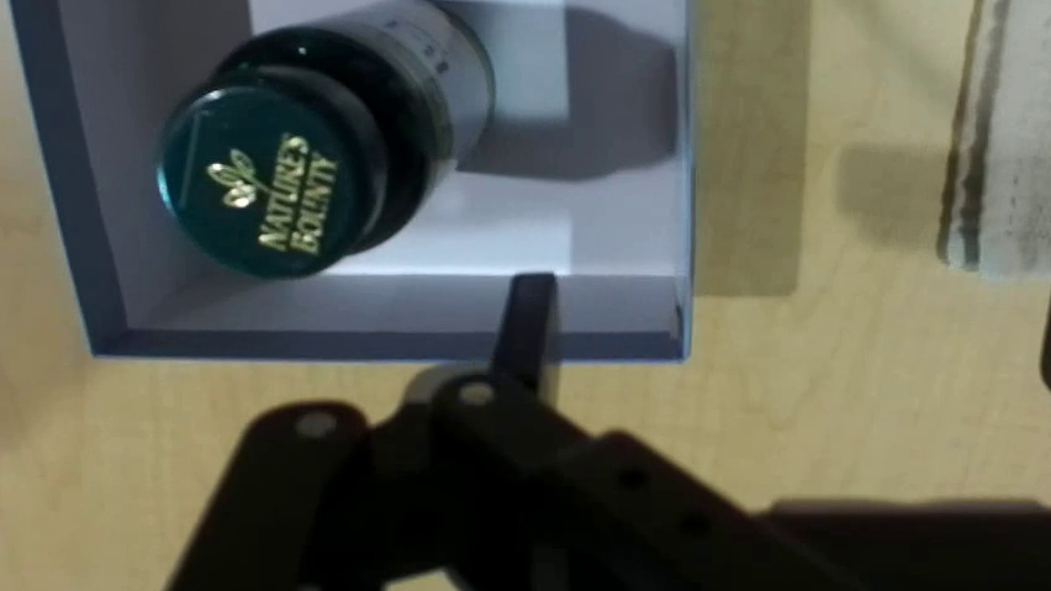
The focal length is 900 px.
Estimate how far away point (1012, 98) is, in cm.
26.0
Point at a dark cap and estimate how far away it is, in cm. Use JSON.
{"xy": [273, 147], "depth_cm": 16.0}
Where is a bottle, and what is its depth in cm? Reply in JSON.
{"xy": [333, 120], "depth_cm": 16.1}
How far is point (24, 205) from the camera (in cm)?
28.2
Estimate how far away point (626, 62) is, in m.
0.263
